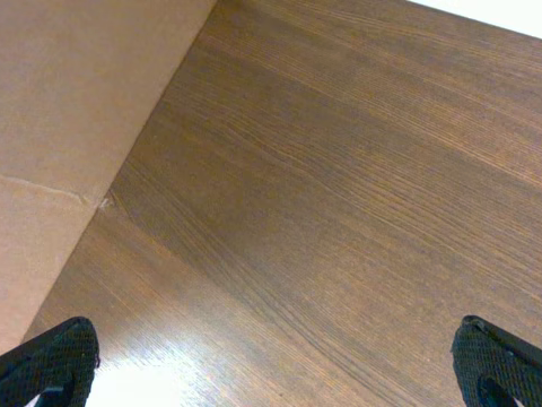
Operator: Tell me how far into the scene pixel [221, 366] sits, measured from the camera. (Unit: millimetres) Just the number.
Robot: 437
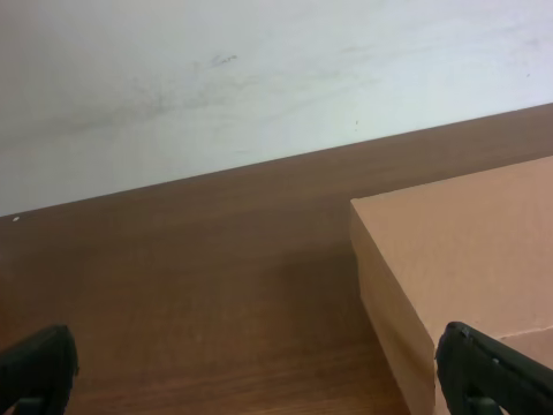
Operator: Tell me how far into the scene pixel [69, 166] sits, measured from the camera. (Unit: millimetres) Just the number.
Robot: 620
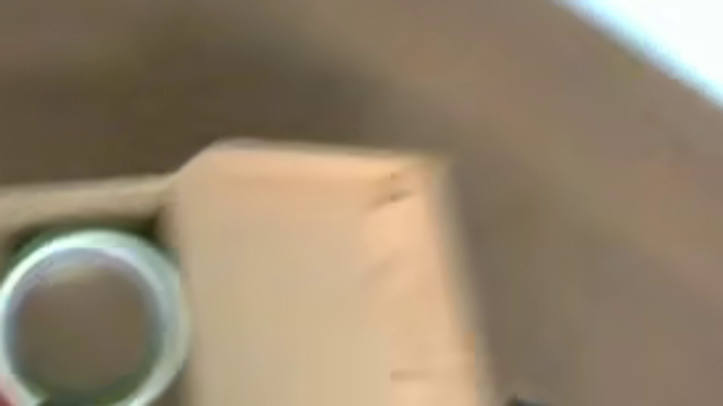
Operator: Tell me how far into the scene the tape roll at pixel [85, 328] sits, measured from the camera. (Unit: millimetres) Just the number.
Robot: 473
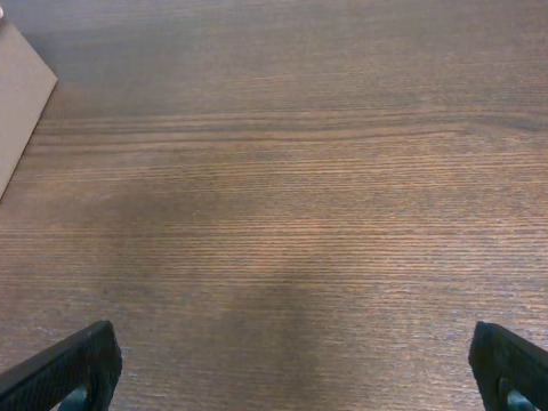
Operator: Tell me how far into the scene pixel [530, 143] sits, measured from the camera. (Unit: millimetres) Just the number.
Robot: 223
